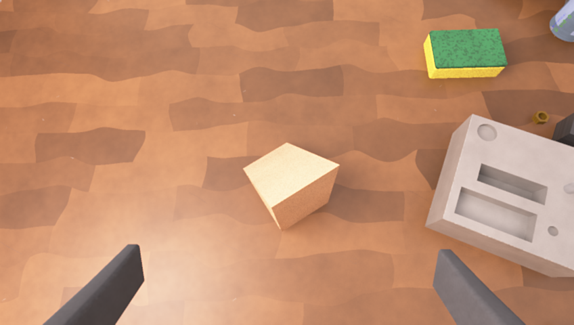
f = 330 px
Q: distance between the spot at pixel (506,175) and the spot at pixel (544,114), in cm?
14.6 cm.
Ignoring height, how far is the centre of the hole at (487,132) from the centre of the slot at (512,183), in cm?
6.6 cm.
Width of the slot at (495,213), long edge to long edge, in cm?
3.3 cm.
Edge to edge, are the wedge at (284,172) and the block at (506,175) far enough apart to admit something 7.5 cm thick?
Yes.
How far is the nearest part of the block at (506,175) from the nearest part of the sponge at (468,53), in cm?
8.8 cm.
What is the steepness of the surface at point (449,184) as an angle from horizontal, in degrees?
90°.
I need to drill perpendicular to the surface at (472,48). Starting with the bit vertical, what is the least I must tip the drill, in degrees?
0°.
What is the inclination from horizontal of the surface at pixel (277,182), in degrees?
56°.
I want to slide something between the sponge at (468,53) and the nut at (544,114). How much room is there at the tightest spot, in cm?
7.3 cm.
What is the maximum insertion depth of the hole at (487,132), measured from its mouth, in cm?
0.6 cm.
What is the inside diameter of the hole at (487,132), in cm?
2.3 cm.
